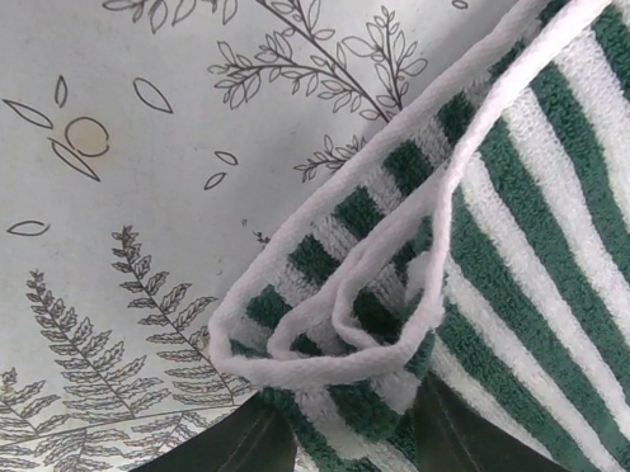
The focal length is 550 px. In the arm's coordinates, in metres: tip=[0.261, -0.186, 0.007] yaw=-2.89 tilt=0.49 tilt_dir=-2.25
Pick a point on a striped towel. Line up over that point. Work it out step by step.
Striped towel: at (606, 229)
Going straight down, the gripper lands at: (354, 381)
Offset right in the picture ≈ 0.069 m
Offset up in the picture ≈ 0.037 m
Picture right, in the arm's axes = (cos(yaw), sin(yaw)) = (cos(-2.89), sin(-2.89)) = (-0.969, -0.249)
Picture up, in the arm's axes = (-sin(yaw), cos(yaw)) = (0.249, -0.969)
Move = offset right × picture right + offset up × picture up = 0.069 × (-0.969, -0.249) + 0.037 × (0.249, -0.969) = (-0.058, -0.053) m
Goal = tip + move = (0.261, -0.186) + (-0.058, -0.053) = (0.203, -0.239) m
Length of the move = √((-0.058)² + (-0.053)²) = 0.079 m
Lined up already (within 0.02 m)? 0.079 ≥ 0.02, so no
